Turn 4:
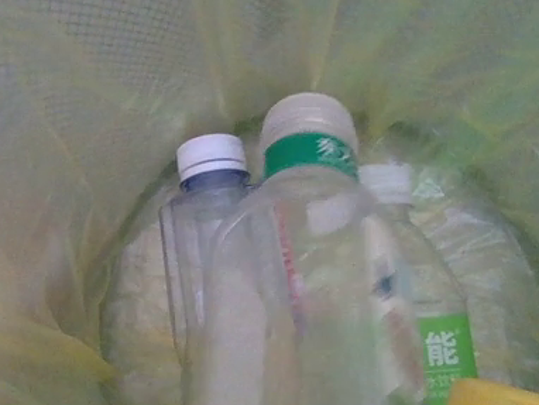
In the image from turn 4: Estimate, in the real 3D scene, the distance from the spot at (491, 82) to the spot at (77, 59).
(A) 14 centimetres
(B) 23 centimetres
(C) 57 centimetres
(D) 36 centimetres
A
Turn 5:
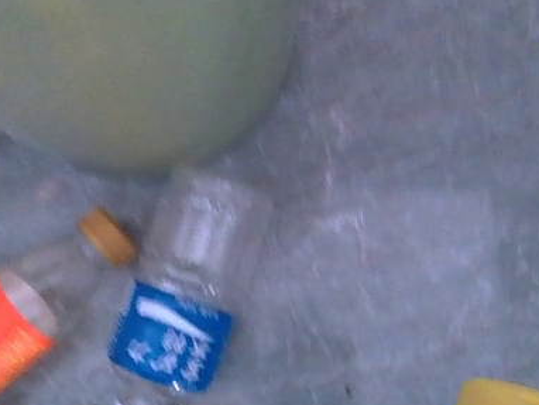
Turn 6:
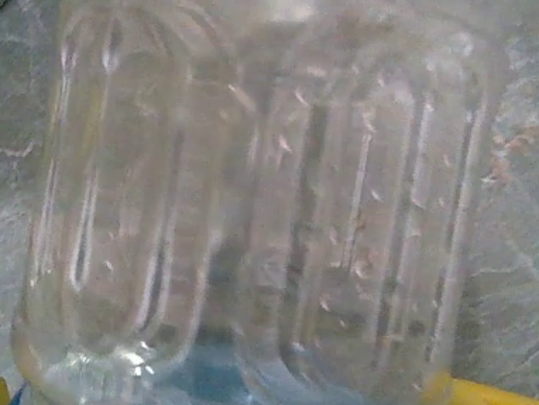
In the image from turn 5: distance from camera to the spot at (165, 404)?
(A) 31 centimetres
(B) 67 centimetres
A
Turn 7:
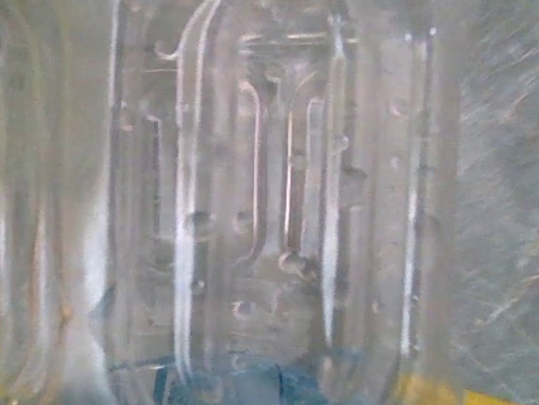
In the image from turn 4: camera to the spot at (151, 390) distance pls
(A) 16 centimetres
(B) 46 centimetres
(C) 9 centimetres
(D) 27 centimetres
D
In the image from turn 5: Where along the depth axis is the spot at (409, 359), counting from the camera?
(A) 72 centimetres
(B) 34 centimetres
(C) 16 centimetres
B
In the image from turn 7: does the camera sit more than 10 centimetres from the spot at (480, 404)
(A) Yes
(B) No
B
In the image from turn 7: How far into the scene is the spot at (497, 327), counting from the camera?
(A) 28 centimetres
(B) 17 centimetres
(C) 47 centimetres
B
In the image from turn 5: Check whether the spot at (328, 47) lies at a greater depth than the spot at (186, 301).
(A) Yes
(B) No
A
